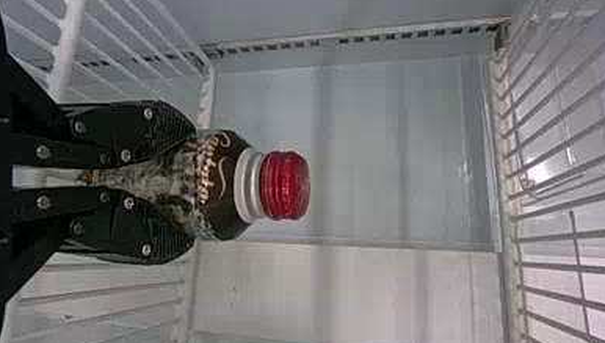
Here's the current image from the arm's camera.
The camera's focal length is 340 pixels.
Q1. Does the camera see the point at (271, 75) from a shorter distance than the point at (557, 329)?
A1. no

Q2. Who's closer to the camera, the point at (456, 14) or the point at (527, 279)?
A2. the point at (527, 279)

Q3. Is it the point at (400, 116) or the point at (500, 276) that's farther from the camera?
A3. the point at (400, 116)

